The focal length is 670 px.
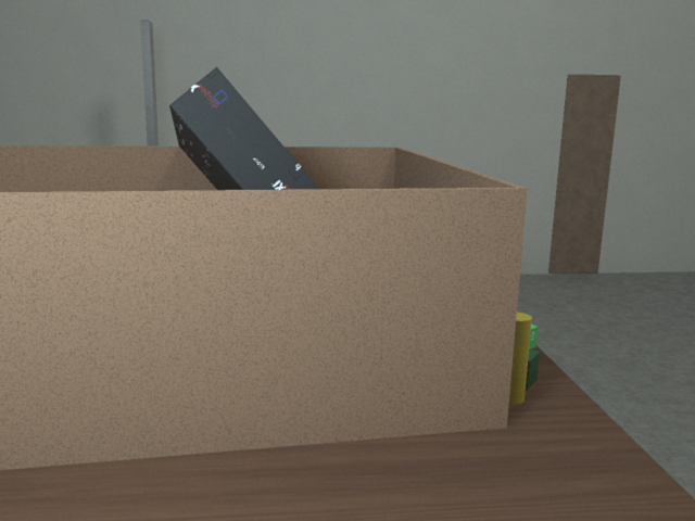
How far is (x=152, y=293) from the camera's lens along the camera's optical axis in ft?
1.709

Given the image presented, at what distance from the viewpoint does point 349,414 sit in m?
0.580

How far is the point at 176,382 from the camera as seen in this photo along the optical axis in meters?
0.542

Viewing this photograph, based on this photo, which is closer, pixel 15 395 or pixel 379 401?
pixel 15 395

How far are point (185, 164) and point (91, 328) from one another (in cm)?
40.7

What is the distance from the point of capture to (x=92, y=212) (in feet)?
1.631

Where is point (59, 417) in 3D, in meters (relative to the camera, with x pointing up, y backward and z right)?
(-0.124, -0.531, -0.227)

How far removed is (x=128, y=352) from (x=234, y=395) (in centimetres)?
9.2

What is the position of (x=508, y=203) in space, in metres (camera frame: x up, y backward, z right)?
(0.048, -0.561, 0.134)

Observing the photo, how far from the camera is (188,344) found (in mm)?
537

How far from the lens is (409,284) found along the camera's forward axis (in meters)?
0.561

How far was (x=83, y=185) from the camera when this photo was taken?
865mm

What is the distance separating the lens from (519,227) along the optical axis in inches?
22.36

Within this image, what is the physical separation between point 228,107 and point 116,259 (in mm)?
174

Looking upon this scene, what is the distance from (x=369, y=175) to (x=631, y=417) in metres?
1.722

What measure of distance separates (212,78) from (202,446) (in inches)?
12.45

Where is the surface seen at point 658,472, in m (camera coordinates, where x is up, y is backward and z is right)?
(-0.173, -0.547, 0.253)

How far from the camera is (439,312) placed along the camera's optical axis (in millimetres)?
573

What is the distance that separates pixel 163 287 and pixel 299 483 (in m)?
0.185
